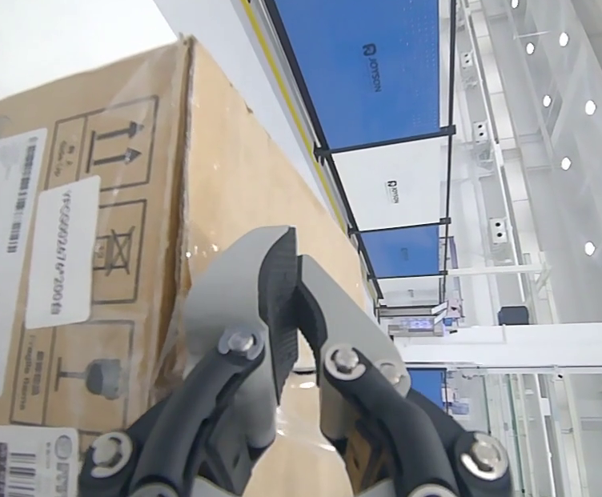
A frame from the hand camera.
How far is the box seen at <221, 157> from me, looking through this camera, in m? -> 0.146 metres.
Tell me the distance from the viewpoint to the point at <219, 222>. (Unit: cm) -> 13.6 centimetres or so.
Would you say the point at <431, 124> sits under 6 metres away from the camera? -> Yes.
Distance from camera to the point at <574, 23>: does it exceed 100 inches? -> Yes.
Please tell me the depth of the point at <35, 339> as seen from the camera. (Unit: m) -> It's 0.125 metres away.
